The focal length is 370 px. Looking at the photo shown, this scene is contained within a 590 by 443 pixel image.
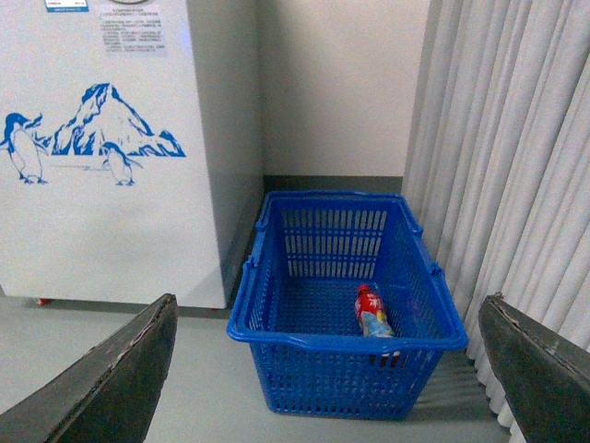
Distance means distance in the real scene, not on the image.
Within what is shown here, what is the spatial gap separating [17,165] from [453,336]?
74.6cm

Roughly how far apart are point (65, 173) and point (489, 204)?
0.715 meters

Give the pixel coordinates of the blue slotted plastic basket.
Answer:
[343, 339]

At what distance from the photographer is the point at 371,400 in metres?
0.625

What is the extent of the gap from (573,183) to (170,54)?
0.553 metres

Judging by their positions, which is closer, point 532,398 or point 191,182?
point 532,398

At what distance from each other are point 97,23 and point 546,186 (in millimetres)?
646

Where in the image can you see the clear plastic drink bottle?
(371,315)

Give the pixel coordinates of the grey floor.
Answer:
(198, 370)

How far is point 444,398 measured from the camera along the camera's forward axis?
684 millimetres

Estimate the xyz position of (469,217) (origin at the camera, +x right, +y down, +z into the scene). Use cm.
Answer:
(32.4, -1.6, 68.0)

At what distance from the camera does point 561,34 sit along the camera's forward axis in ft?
1.409

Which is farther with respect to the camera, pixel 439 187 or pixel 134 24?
pixel 439 187

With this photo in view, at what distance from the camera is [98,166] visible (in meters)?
0.618

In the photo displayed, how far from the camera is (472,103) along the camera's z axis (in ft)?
2.129

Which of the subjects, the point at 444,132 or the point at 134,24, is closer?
the point at 134,24

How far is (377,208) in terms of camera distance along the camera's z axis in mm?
840

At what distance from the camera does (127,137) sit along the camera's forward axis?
0.590 m

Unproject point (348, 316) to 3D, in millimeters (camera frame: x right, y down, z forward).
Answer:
(122, 208, 849)

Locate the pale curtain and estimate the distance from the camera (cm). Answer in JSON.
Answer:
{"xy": [516, 166], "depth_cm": 52.4}

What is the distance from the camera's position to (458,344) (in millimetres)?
484
